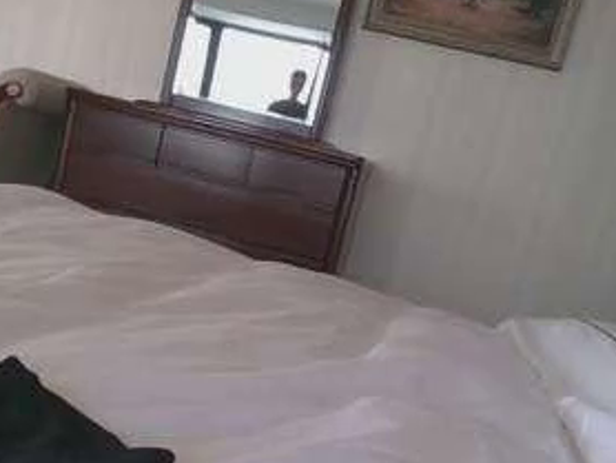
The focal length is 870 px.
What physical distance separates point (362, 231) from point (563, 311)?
0.892 metres

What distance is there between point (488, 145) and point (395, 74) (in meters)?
0.476

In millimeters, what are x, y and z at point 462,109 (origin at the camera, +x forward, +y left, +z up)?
(3650, -617, 480)

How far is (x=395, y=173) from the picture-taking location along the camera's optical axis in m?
3.697

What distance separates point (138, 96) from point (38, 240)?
268.8 cm

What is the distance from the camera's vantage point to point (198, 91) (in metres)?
3.756

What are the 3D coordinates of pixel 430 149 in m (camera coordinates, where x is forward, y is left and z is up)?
(3.673, -0.498, 0.325)

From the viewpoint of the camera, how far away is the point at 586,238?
3605 mm

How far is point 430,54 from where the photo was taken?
3655mm

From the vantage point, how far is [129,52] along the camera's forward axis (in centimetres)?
381.8

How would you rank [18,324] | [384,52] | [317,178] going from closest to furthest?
[18,324]
[317,178]
[384,52]

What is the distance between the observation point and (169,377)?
0.737 metres

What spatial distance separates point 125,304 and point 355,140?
9.092 ft

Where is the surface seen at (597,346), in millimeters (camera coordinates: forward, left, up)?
(1253, -412, -167)

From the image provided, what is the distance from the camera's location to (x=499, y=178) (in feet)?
11.955

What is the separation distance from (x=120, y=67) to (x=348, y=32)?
3.241ft

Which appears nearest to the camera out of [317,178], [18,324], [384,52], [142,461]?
[142,461]

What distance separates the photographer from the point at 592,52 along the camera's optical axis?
3.574 m

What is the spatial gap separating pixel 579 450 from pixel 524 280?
2.792m

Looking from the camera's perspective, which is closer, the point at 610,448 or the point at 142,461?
the point at 142,461

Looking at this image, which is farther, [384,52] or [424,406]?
[384,52]

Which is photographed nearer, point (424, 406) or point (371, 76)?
point (424, 406)

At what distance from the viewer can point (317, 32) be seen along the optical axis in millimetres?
3686
